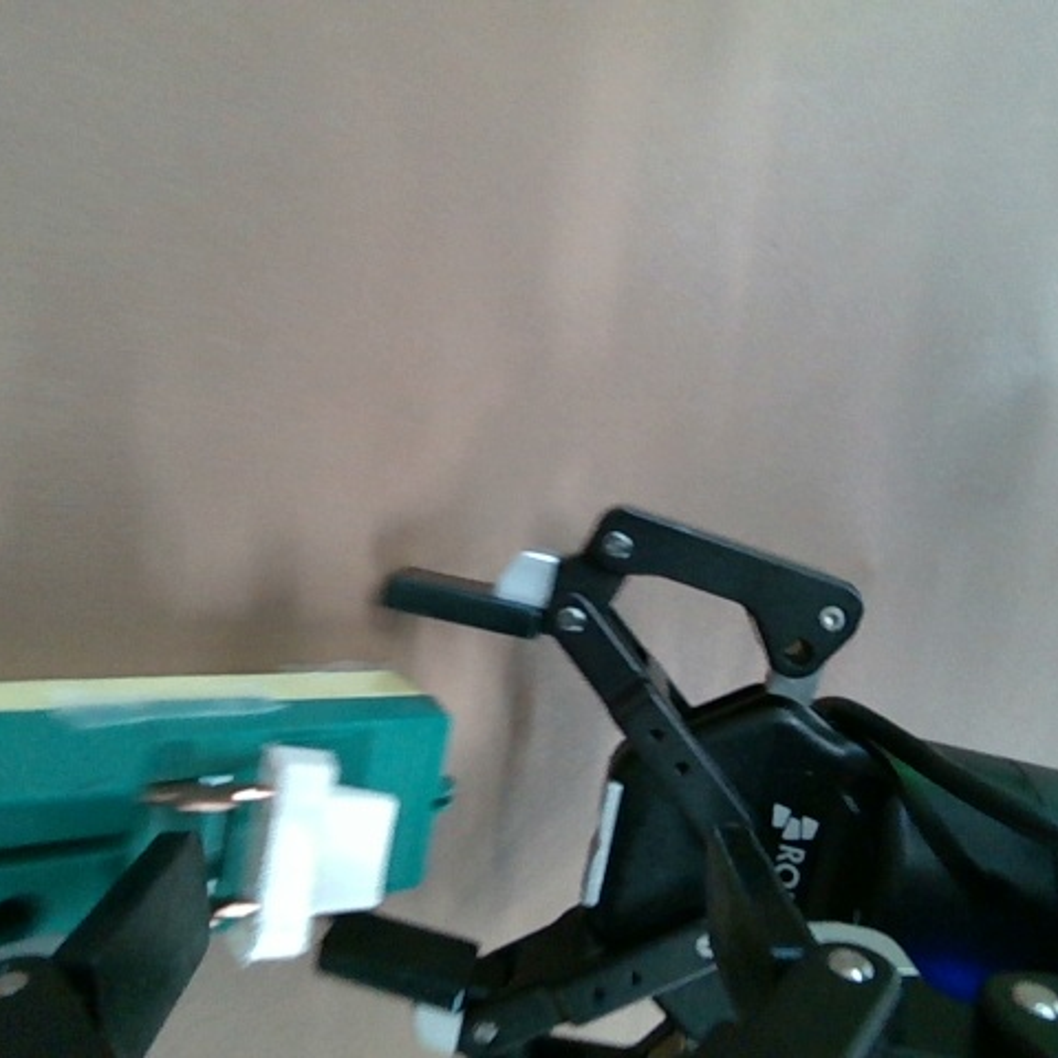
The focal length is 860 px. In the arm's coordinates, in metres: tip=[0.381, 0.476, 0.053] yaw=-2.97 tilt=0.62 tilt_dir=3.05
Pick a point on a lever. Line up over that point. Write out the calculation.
Lever: at (316, 856)
Spot straight below the gripper: (387, 777)
Error right in the image ≈ -0.022 m
Error up in the image ≈ -0.003 m
Image right, in the arm's axes = (cos(yaw), sin(yaw)) = (cos(-2.97), sin(-2.97)) = (-0.985, -0.171)
Image up, in the arm's axes = (-sin(yaw), cos(yaw)) = (0.171, -0.985)
Move = error right × image right + error up × image up = -0.022 × (-0.985, -0.171) + (-0.003) × (0.171, -0.985) = (0.021, 0.007) m
Goal = tip + move = (0.381, 0.476) + (0.021, 0.007) = (0.402, 0.483) m
Length of the move = √(0.021² + 0.007²) = 0.022 m
Lined up before moving (within 0.02 m)? 0.022 ≥ 0.02, so no
